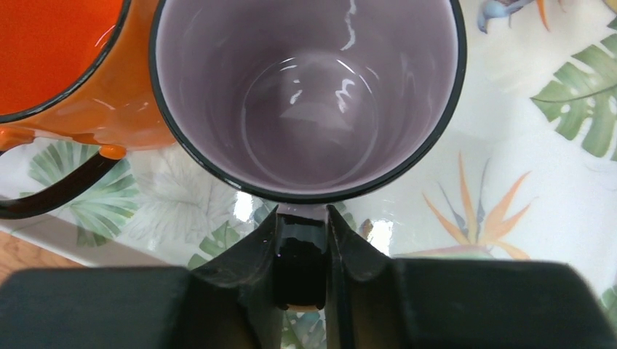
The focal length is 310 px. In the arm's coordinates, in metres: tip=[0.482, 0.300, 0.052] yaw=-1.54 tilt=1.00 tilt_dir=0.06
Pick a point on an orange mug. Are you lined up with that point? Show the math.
Orange mug: pixel (78, 97)
Where the gripper would land if lowered vertically: (292, 210)
Offset right in the image ≈ -0.060 m
Offset up in the image ≈ 0.035 m
Image right, in the arm's axes = (cos(yaw), sin(yaw)) = (cos(-1.54), sin(-1.54)) = (0.031, -1.000)
Image up, in the arm's axes = (-sin(yaw), cos(yaw)) = (1.000, 0.031)
Move = offset right × image right + offset up × image up = -0.060 × (0.031, -1.000) + 0.035 × (1.000, 0.031) = (0.033, 0.061) m
Target = tip + move = (0.482, 0.300) + (0.033, 0.061) = (0.515, 0.361) m
Distance to move = √(0.033² + 0.061²) = 0.069 m
Lined up (within 0.02 m)? 0.069 ≥ 0.02, so no
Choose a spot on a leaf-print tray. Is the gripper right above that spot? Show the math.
Leaf-print tray: pixel (506, 196)
Where the gripper would land if lowered vertically: (292, 210)
Offset right in the image ≈ 0.113 m
Offset up in the image ≈ 0.006 m
Image right, in the arm's axes = (cos(yaw), sin(yaw)) = (cos(-1.54), sin(-1.54)) = (0.031, -1.000)
Image up, in the arm's axes = (-sin(yaw), cos(yaw)) = (1.000, 0.031)
Move = offset right × image right + offset up × image up = 0.113 × (0.031, -1.000) + 0.006 × (1.000, 0.031) = (0.010, -0.113) m
Target = tip + move = (0.482, 0.300) + (0.010, -0.113) = (0.492, 0.187) m
Distance to move = √(0.010² + (-0.113)²) = 0.113 m
Lined up (within 0.02 m)? 0.113 ≥ 0.02, so no
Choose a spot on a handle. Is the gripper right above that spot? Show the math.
Handle: pixel (24, 207)
Where the gripper would land if lowered vertically: (292, 210)
Offset right in the image ≈ -0.105 m
Offset up in the image ≈ 0.002 m
Image right, in the arm's axes = (cos(yaw), sin(yaw)) = (cos(-1.54), sin(-1.54)) = (0.031, -1.000)
Image up, in the arm's axes = (-sin(yaw), cos(yaw)) = (1.000, 0.031)
Move = offset right × image right + offset up × image up = -0.105 × (0.031, -1.000) + 0.002 × (1.000, 0.031) = (-0.001, 0.105) m
Target = tip + move = (0.482, 0.300) + (-0.001, 0.105) = (0.481, 0.405) m
Distance to move = √((-0.001)² + 0.105²) = 0.105 m
Lined up (within 0.02 m)? 0.105 ≥ 0.02, so no
